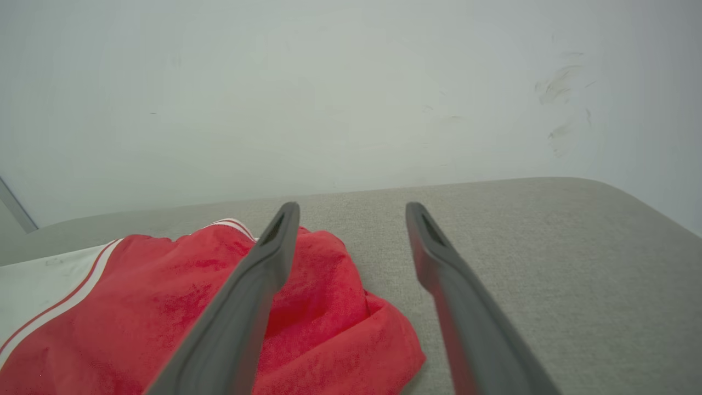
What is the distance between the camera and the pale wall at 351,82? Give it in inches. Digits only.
20.6
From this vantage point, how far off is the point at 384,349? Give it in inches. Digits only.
6.8
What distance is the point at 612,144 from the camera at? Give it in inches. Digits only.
20.7
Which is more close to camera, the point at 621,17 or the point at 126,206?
point at 621,17
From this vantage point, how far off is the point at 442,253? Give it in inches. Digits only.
3.2
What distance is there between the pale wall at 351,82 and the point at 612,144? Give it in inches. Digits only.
21.7
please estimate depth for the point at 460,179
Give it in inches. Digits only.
23.3
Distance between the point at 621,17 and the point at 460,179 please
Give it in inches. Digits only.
15.3
